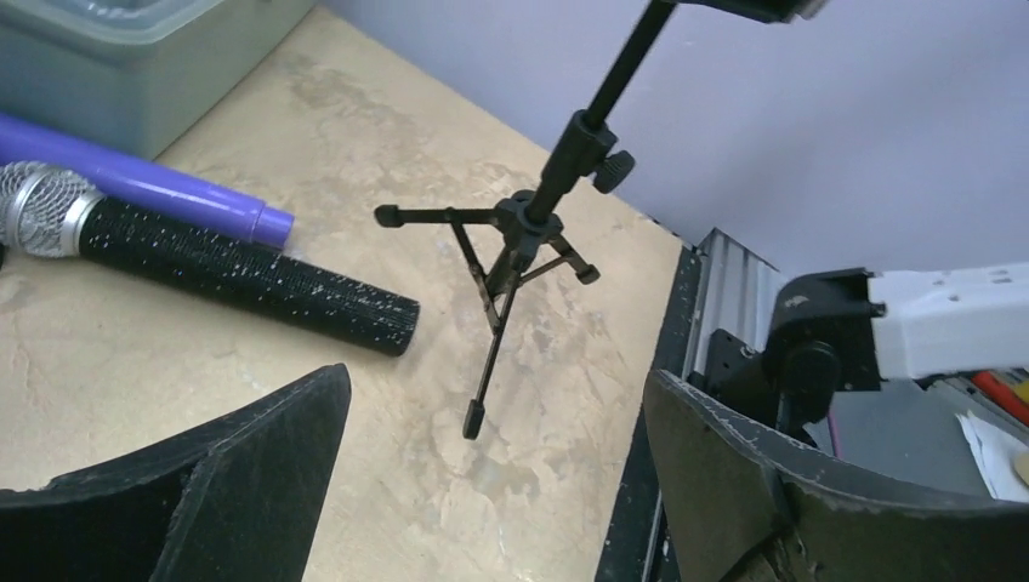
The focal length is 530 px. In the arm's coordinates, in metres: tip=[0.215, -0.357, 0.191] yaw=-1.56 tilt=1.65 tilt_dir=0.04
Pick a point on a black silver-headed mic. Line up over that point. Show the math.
Black silver-headed mic: at (62, 221)
Where the gripper would land: (374, 581)
Error right in the picture ≈ -0.202 m
Error up in the picture ≈ 0.132 m
Picture right, in the arm's axes = (cos(yaw), sin(yaw)) = (cos(-1.56), sin(-1.56)) = (0.011, -1.000)
Picture up, in the arm's axes = (-sin(yaw), cos(yaw)) = (1.000, 0.011)
Move = error right * picture right + error up * picture up = -0.202 * (0.011, -1.000) + 0.132 * (1.000, 0.011) = (0.130, 0.203) m
Target = tip + move = (0.215, -0.357) + (0.130, 0.203) = (0.345, -0.154) m
Distance to move = sqrt(0.130^2 + 0.203^2) = 0.241 m
Already lined up (within 0.02 m)? 0.241 >= 0.02, so no
